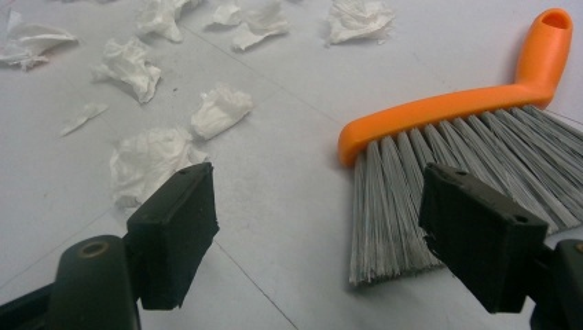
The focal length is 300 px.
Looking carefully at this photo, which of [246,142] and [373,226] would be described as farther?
[246,142]

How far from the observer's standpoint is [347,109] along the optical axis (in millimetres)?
177

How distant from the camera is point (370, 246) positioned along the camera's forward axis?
11.9 centimetres

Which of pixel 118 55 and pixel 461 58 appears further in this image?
pixel 461 58

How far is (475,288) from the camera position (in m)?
0.07

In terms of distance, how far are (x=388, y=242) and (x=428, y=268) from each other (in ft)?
0.06

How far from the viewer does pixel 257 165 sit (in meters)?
0.15

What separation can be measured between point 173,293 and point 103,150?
12.9 cm

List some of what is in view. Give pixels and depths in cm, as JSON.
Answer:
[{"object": "brush", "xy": [446, 112], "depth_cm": 14.8}]

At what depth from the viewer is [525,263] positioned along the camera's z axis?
6.4cm

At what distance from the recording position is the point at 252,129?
6.69 inches

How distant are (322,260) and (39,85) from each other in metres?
0.22

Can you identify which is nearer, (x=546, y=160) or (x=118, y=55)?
(x=546, y=160)

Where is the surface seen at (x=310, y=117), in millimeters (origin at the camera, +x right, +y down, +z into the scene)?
(11, -27, 174)

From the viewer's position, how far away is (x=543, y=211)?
123 mm

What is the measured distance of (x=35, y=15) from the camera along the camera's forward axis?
0.26 metres

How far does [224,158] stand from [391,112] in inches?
3.48

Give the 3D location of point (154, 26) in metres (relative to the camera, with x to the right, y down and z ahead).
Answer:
(-0.100, -0.101, 0.217)
